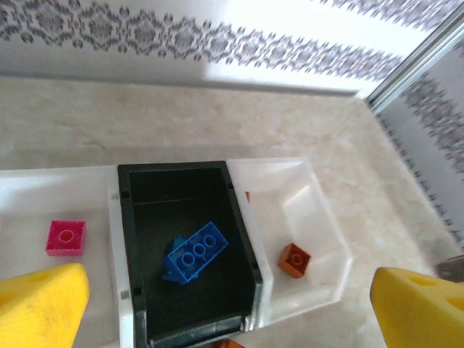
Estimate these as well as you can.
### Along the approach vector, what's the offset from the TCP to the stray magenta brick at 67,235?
0.162 metres more.

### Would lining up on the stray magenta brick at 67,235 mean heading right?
no

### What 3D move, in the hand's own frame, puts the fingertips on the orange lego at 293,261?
The gripper should go 0.084 metres to the right, 0.190 metres down and 0.216 metres forward.

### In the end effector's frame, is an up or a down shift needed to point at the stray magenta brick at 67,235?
Go down.

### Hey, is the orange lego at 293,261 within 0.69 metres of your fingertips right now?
yes

